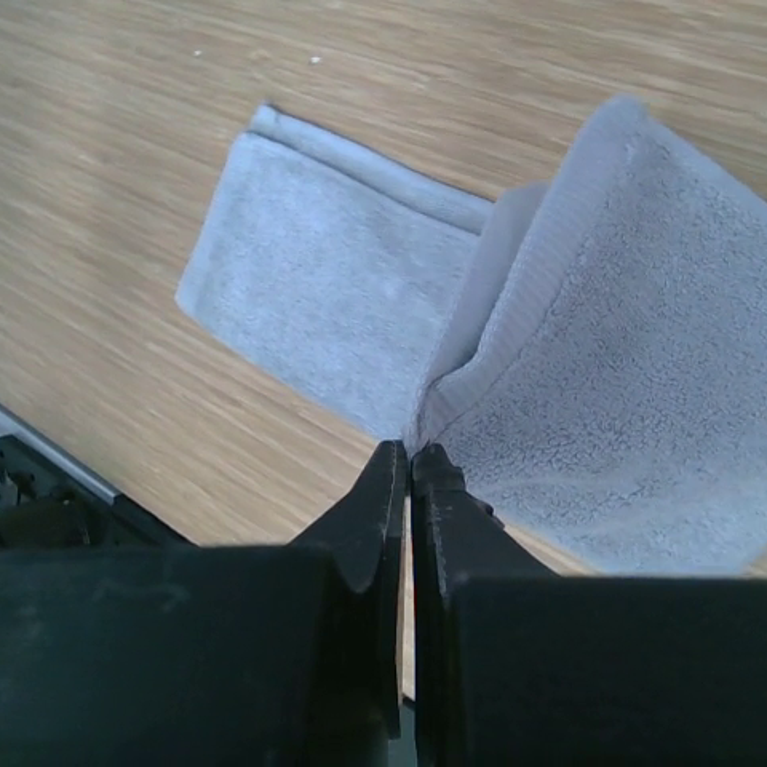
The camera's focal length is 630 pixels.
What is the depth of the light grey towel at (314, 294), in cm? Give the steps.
Physical size ≈ 13.5 cm
Edges: (281, 379), (372, 152)
Apparent size = √((372 − 281)² + (379 − 152)²) = 245 px
Depth = focal length × physical size / apparent size = 630 × 13.5 / 245 = 34.7 cm
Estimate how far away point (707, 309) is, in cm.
22.6
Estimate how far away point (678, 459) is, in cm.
23.9
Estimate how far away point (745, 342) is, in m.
0.224
